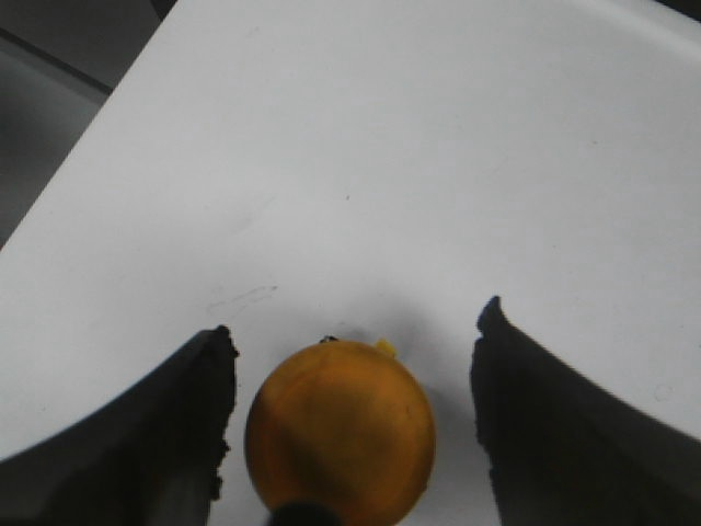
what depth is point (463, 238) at Approximately 19.2 cm
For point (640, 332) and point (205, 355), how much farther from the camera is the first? Approximately 7.7 cm
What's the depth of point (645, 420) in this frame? Approximately 7.9 cm
